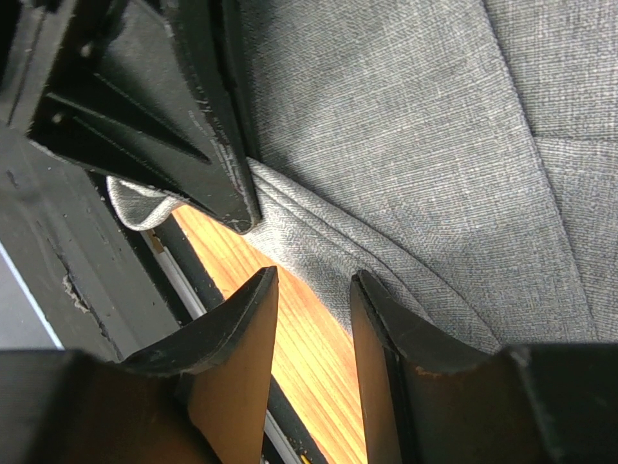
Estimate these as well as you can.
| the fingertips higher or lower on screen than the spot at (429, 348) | Higher |
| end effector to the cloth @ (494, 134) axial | 0.7 in |
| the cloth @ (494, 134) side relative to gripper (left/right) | Right |
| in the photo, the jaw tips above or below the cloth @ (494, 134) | Below |
